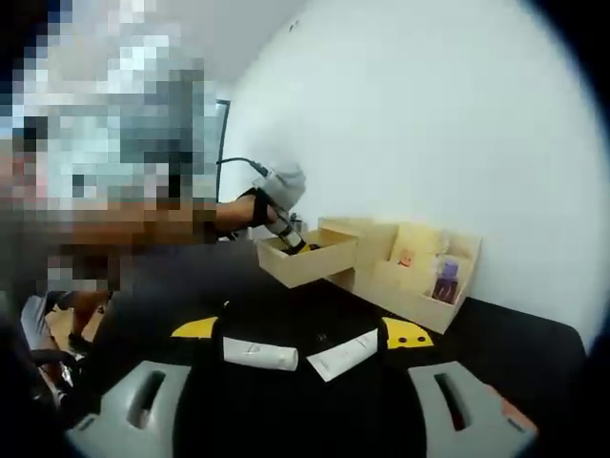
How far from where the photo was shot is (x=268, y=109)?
3.972 ft

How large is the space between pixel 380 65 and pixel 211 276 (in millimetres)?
838

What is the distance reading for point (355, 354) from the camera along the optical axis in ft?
0.655

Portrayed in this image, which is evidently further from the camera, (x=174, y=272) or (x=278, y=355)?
(x=174, y=272)

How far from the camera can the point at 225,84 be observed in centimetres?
200.1

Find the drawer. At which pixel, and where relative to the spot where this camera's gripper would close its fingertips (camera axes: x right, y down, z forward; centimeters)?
[310, 256], offset (0.0, -1.1, 19.9)

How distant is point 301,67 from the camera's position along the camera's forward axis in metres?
0.869

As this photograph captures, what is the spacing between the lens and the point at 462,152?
344mm

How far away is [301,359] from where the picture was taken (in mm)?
208

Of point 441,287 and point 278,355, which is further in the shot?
point 441,287

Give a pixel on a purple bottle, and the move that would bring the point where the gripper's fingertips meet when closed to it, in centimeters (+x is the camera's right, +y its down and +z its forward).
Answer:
[445,279], offset (21.8, 2.5, 13.2)

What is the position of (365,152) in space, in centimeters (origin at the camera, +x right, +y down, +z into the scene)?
(20.2, -25.0, 60.0)

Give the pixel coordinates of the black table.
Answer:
(515, 343)

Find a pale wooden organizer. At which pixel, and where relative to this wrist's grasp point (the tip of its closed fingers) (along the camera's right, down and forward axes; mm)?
[410, 272], offset (206, 33, 235)

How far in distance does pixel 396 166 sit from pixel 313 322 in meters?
0.462

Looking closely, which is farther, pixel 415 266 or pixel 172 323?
pixel 415 266

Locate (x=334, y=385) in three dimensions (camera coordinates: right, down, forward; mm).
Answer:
(33, 166, 166)

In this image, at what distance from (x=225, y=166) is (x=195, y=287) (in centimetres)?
219.6

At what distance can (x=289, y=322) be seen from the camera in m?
0.289

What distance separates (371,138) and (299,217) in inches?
19.22

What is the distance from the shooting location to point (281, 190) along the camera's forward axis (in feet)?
1.026
